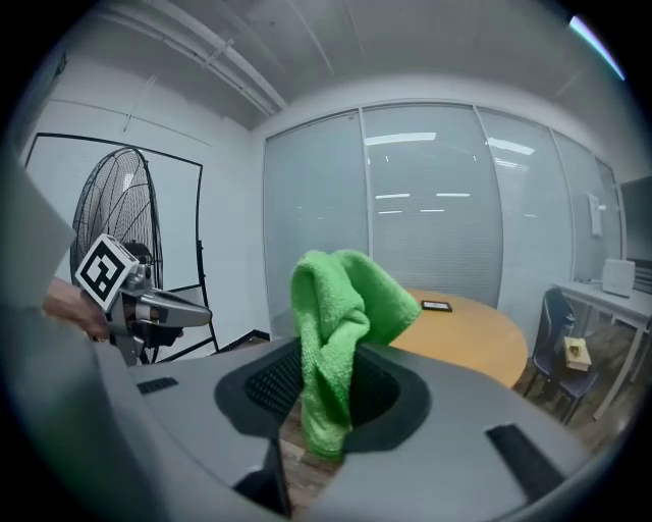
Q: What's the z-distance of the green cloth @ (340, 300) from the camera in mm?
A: 94 mm
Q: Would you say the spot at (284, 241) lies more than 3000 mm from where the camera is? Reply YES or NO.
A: NO
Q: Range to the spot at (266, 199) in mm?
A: 1493 mm
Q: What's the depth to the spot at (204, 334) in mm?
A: 1116 mm
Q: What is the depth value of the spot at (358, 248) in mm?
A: 1208 mm
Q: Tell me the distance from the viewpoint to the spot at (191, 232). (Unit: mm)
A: 1009 mm
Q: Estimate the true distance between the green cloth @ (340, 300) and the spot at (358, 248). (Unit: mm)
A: 1148 mm
